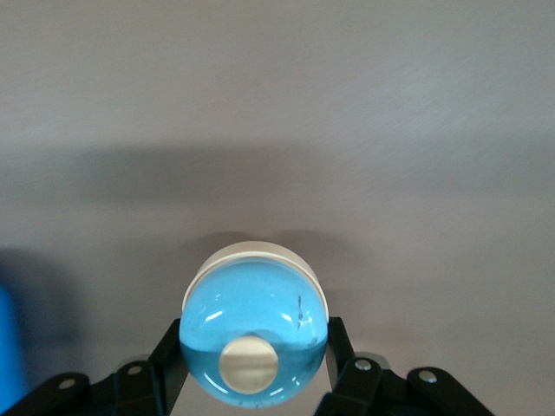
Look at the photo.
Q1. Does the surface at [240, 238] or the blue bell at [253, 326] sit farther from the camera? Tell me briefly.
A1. Probably the surface at [240, 238].

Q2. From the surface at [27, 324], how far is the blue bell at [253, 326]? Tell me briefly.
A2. Just about 15.8 centimeters.

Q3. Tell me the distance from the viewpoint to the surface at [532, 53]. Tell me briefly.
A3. Maybe 16.2 centimeters.

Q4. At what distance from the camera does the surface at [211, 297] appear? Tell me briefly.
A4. 12.0 centimeters.

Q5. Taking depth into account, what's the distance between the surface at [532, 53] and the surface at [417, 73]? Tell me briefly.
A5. It's about 5.6 centimeters.

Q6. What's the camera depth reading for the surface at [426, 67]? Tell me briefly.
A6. Around 16.4 centimeters.

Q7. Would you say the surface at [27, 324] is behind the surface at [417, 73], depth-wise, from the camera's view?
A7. Yes

